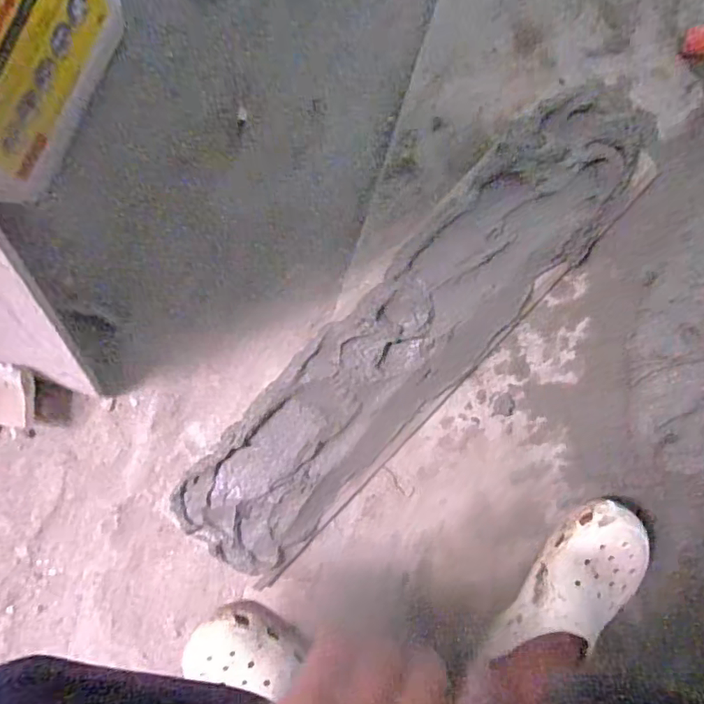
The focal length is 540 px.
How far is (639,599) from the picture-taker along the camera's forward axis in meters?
0.54

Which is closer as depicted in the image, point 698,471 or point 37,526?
point 698,471

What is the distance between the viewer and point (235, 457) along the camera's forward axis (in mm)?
538

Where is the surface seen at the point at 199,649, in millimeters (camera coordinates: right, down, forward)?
(-150, 299, 522)

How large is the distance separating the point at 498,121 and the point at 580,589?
469 mm

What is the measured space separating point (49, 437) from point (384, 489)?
0.34 metres

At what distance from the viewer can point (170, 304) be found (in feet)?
1.88

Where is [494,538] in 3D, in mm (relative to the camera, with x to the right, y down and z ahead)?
(158, 207, 556)

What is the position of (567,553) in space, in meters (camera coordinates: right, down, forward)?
(0.217, 0.203, 0.496)

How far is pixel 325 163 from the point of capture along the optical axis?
0.57 m

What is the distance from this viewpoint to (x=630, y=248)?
554 mm

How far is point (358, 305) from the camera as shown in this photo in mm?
542

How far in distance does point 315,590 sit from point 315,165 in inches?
17.18

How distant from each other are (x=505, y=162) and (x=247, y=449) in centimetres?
37.7

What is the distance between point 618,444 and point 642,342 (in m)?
0.11

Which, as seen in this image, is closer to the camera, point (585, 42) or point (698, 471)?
point (698, 471)

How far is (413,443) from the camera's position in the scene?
55.3 centimetres

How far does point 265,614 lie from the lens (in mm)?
558

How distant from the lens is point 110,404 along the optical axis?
1.892 ft

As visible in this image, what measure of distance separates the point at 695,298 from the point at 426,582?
0.41 metres

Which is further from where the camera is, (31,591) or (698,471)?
(31,591)
